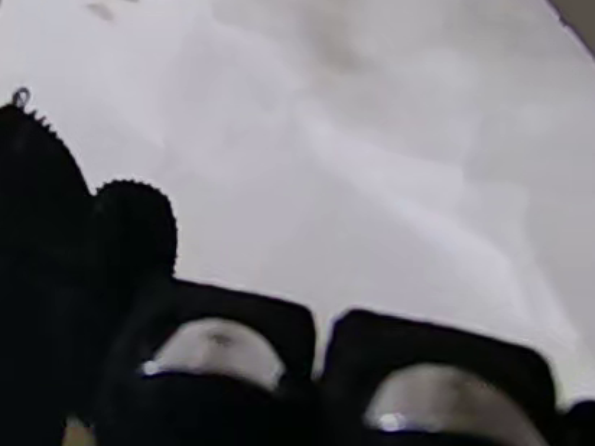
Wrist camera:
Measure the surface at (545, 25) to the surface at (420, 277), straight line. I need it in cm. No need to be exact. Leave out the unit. 13
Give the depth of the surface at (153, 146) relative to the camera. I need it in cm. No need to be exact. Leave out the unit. 43
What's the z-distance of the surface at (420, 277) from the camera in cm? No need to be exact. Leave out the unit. 42
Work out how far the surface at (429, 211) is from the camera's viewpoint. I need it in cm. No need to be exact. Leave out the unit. 41
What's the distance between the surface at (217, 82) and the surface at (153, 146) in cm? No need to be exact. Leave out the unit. 5
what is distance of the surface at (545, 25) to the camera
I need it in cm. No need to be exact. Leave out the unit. 40
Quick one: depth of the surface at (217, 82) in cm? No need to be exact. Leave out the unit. 43
